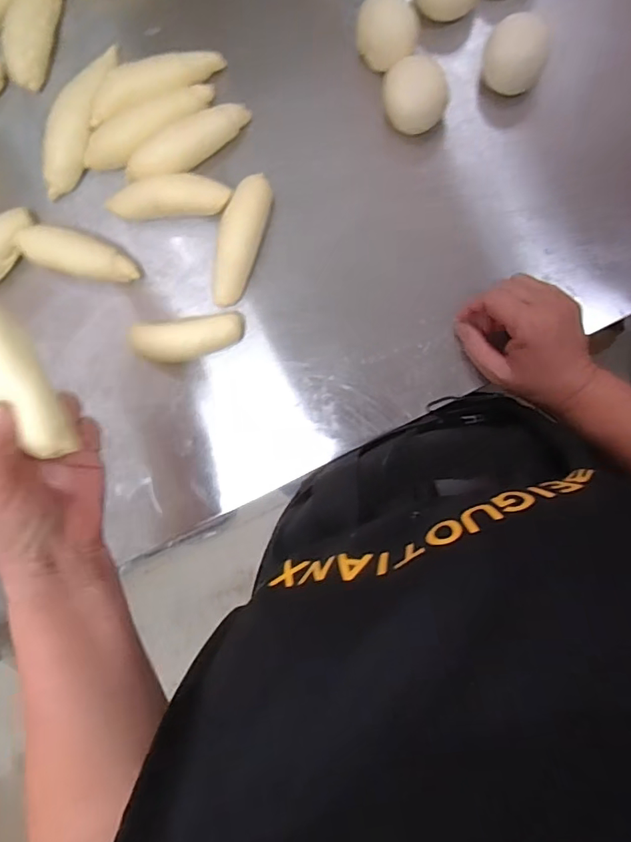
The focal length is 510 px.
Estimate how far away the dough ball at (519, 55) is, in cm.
44.1
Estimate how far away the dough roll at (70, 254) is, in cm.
45.7
